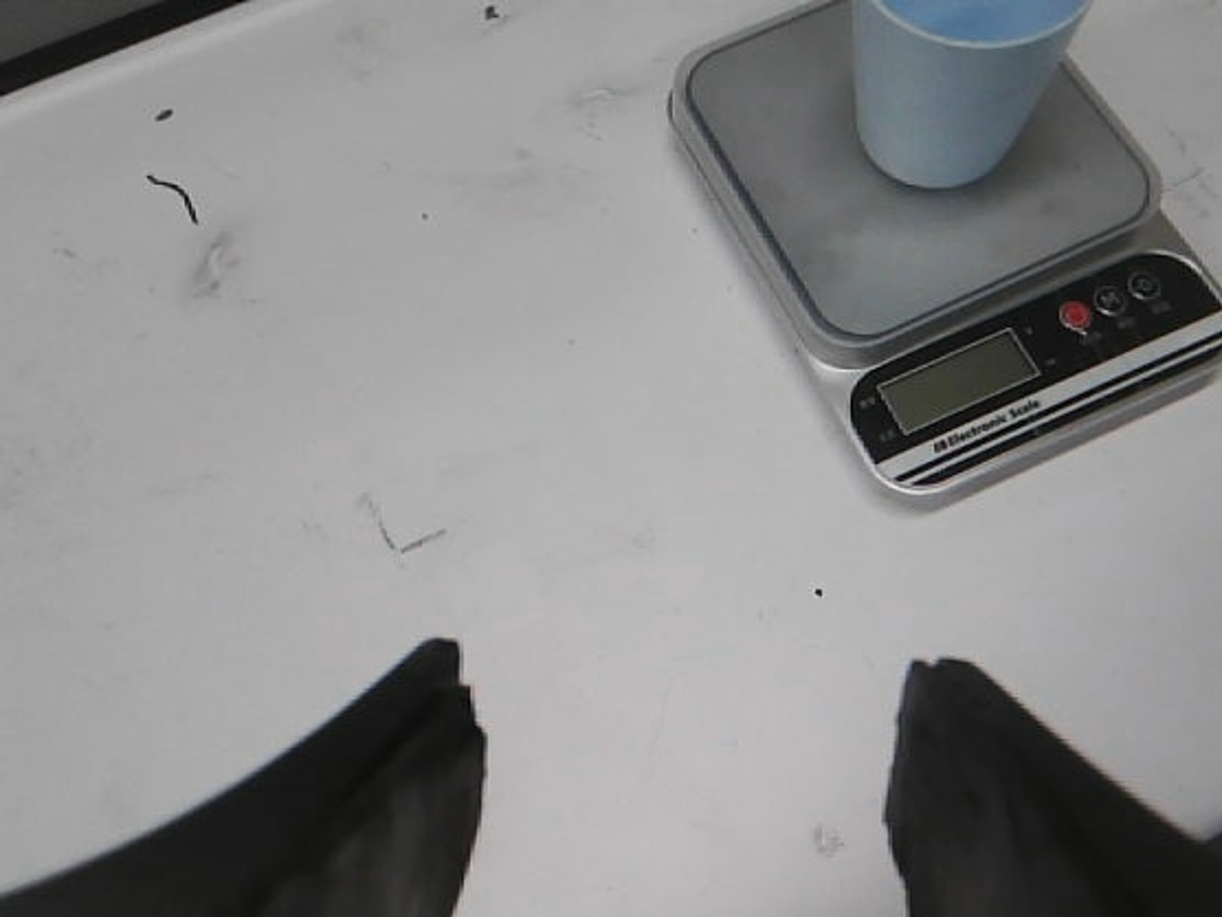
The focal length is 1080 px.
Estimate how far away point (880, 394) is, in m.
0.380
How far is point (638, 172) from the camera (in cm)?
44.7
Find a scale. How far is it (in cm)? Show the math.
Position in the image: (994, 319)
Edges: (783, 309), (1117, 123)
Size in the image = √((1117 − 783)² + (309 − 123)²) = 382 px
True size ≈ 14.5 cm
Distance from the camera = focal length × true size / size in the image = 1080 × 14.5 / 382 = 41.0 cm
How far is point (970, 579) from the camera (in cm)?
37.4
